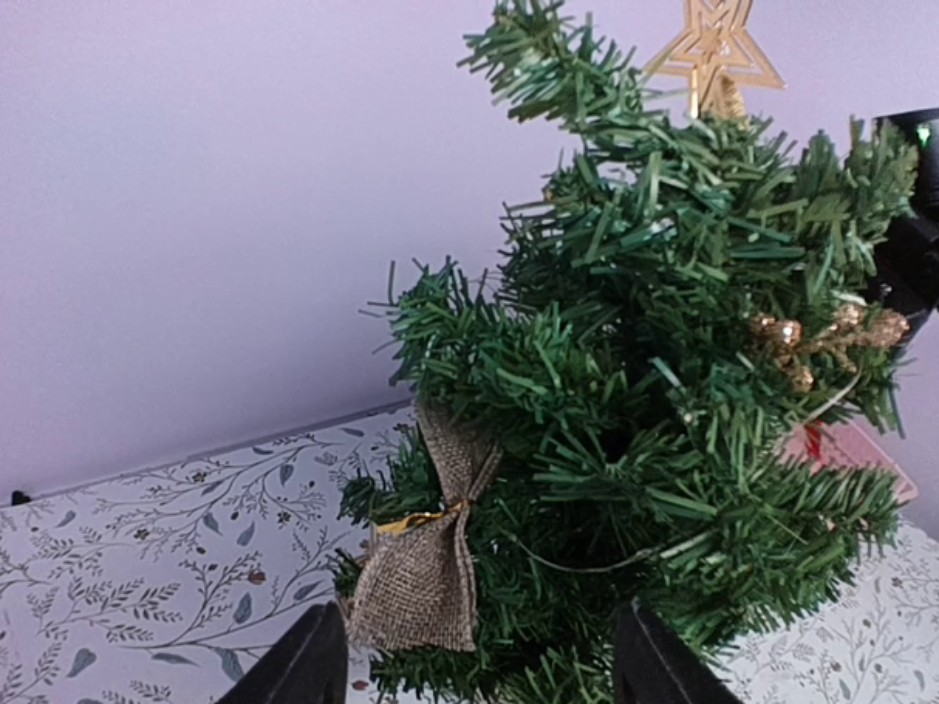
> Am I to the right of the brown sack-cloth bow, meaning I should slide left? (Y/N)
Y
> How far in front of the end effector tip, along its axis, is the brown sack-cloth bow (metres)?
0.045 m
